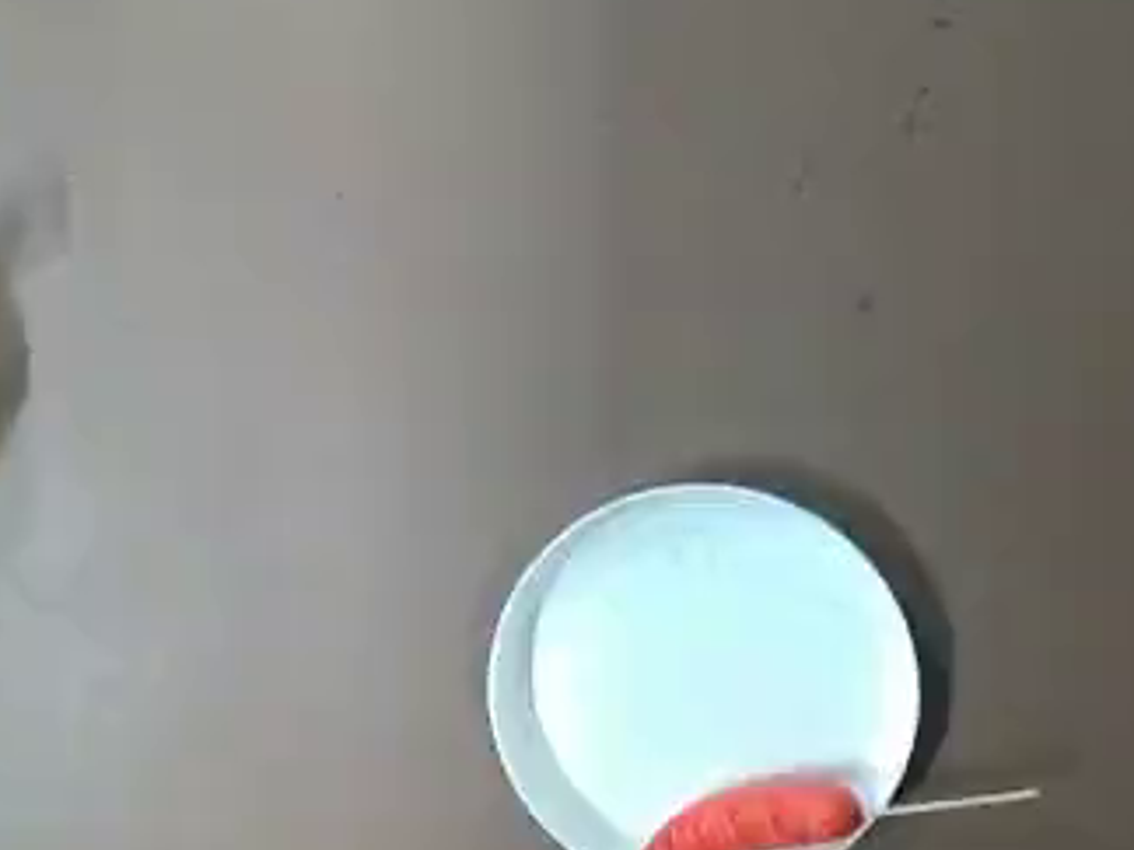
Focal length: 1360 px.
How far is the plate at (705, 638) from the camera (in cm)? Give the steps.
Actual size ≈ 18.3 cm
Edges: (494, 740), (900, 609)
Size in pixels = sqrt((900 - 494)^2 + (740 - 609)^2) = 427 px
Depth = focal length * actual size / size in pixels = 1360 * 18.3 / 427 = 58.3 cm
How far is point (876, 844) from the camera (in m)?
0.603
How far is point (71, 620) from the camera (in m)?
0.602
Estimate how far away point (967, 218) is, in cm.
56.1
